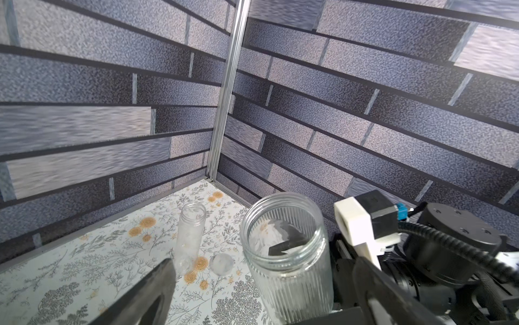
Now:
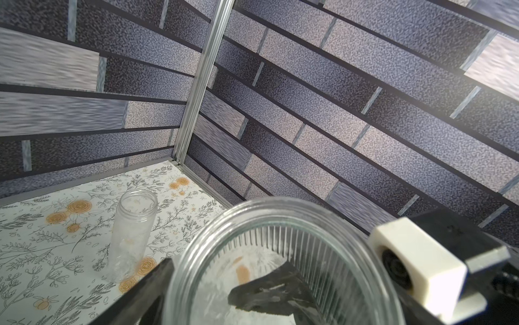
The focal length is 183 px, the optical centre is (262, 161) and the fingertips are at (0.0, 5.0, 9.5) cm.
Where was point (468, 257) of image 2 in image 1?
[374, 211]
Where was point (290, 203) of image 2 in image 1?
[291, 194]
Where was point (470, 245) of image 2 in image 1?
[377, 205]
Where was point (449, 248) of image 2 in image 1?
[365, 207]
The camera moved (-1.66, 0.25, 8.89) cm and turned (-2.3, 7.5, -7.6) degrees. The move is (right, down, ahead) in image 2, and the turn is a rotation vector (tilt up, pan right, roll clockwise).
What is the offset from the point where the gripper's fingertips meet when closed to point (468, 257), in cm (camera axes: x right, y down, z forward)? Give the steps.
In image 1: (374, 211)
Lens distortion: small
With the camera's turn undone = (374, 211) rotated by (2.3, -7.5, 7.6) degrees = (336, 212)
Disparity in x = 336 - 468 = -132 px
Pixels from centre = 336 - 262 = 74 px
Depth = (focal length · move right - pixels from centre · move ahead) / disparity = (183 · (-1.66) - 74 · 8.89) / (-132) = (-303.78 - 657.86) / (-132) = -961.64 / (-132) = 7.3 cm
Right of the camera ≈ 8.3 cm
Down from the camera ≈ 3.6 cm
From the fingertips = (right, down, depth) - fingertips = (8.3, 3.6, 7.3) - (0.0, 5.0, 9.5) = (8.3, -1.4, -2.2) cm
Would the fingertips close on that exact spot? no
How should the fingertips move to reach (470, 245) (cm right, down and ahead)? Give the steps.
In image 1: (377, 205)
Lens distortion: small
With the camera's turn undone = (377, 205) rotated by (2.3, -7.5, 7.6) degrees = (339, 207)
Disparity in x = 339 - 470 = -131 px
Pixels from centre = 339 - 262 = 77 px
Depth = (focal length · move right - pixels from centre · move ahead) / disparity = (183 · (-1.66) - 77 · 8.89) / (-131) = (-303.78 - 684.53) / (-131) = -988.31 / (-131) = 7.5 cm
Right of the camera ≈ 8.5 cm
Down from the camera ≈ 3.3 cm
From the fingertips = (right, down, depth) - fingertips = (8.5, 3.3, 7.5) - (0.0, 5.0, 9.5) = (8.5, -1.7, -2.0) cm
Would the fingertips close on that exact spot? no
